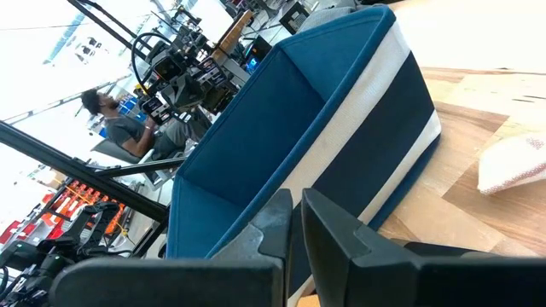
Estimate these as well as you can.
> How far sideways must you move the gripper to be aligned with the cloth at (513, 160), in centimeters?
15.8 cm to the right
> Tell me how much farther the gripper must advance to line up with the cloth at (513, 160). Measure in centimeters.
Approx. 8.3 cm
